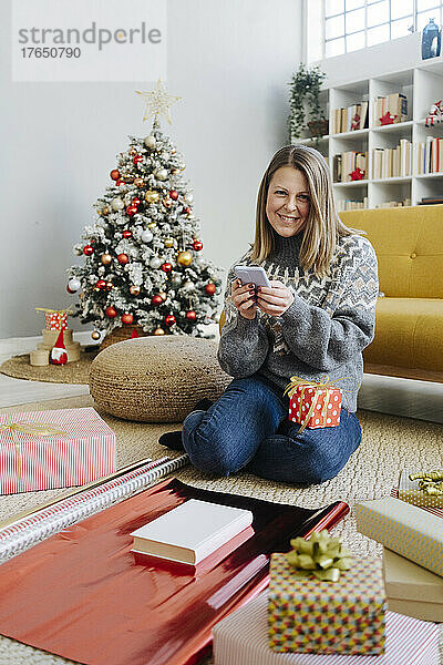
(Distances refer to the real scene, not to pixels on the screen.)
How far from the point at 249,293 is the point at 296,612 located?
101cm

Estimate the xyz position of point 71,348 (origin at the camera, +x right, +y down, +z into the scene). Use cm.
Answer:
(-89, 10, 418)

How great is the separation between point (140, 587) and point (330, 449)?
2.46 ft

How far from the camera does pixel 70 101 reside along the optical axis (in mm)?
4754

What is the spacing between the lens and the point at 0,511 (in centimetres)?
160

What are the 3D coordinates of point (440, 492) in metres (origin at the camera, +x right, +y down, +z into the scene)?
(0.41, 0.30, 1.31)

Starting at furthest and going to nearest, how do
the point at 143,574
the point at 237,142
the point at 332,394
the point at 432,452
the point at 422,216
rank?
the point at 237,142, the point at 422,216, the point at 432,452, the point at 332,394, the point at 143,574

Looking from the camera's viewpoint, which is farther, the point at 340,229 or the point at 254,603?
the point at 340,229

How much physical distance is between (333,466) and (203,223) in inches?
154

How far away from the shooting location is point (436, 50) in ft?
17.0

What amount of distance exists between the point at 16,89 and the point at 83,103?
0.49m

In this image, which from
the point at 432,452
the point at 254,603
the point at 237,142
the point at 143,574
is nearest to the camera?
the point at 254,603

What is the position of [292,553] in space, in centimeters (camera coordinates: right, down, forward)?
(10, 30, 96)

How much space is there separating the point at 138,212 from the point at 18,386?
1.29m

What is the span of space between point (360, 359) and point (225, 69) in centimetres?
417

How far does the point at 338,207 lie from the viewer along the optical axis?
5930 mm

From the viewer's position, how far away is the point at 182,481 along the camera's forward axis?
180 cm

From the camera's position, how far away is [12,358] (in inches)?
171

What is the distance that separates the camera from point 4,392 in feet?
10.6

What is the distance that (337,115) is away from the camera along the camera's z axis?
5.82 meters

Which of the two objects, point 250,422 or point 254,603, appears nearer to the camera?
point 254,603

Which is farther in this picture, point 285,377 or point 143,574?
point 285,377

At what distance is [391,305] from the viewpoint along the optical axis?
2.52 metres
